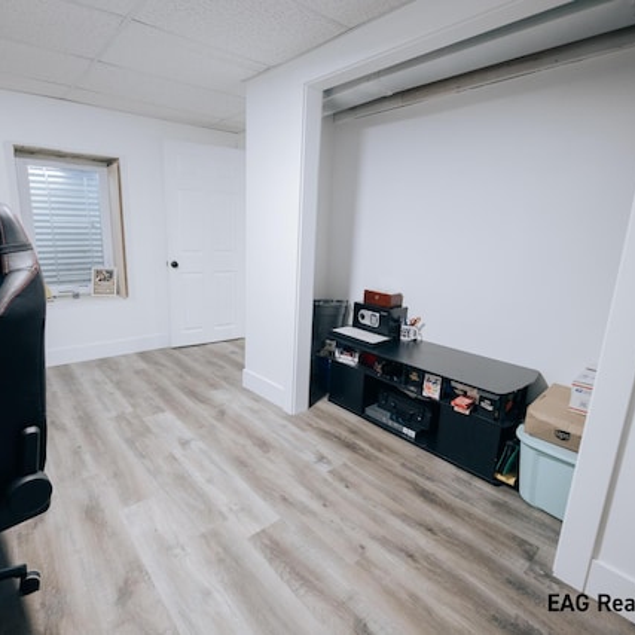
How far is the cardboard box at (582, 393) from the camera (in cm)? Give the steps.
Edges: (589, 366), (580, 413)
True size ≈ 23.4 cm
Apparent size = sqrt((589 - 580)^2 + (413 - 366)^2) = 48 px
Focal length ≈ 390 px
Distance from the camera = focal length * true size / apparent size = 390 * 23.4 / 48 = 190.1 cm
